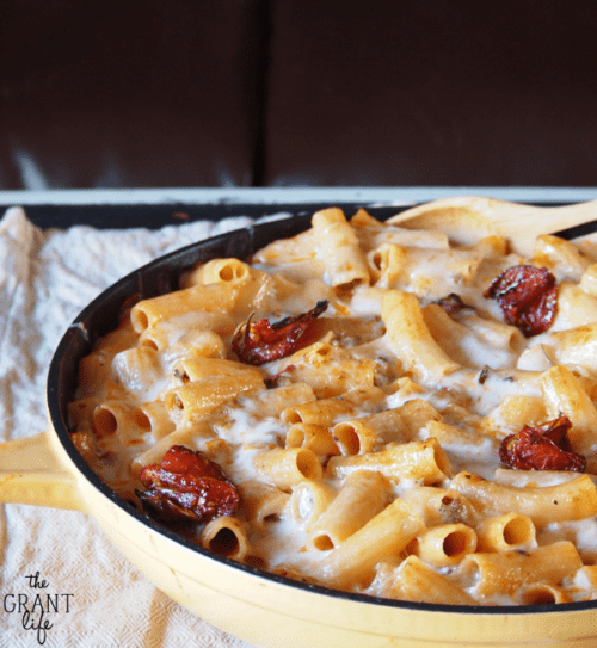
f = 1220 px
(1) the depth at the roasted tomato at (x=186, y=487)?
A: 452 millimeters B: 271 millimeters
Solution: A: 452 millimeters
(2) Checking: how far is point (x=332, y=288) from my camera right now?
A: 137 millimeters B: 594 millimeters C: 66 millimeters D: 285 millimeters
Solution: B: 594 millimeters
(3) Between point (x=457, y=281) and point (x=465, y=434), which is further from where the shot was taken?
A: point (x=457, y=281) B: point (x=465, y=434)
Solution: A: point (x=457, y=281)
(4) Tell me the distance from the viewpoint to point (x=391, y=462).
A: 463 millimeters B: 266 millimeters
Solution: A: 463 millimeters
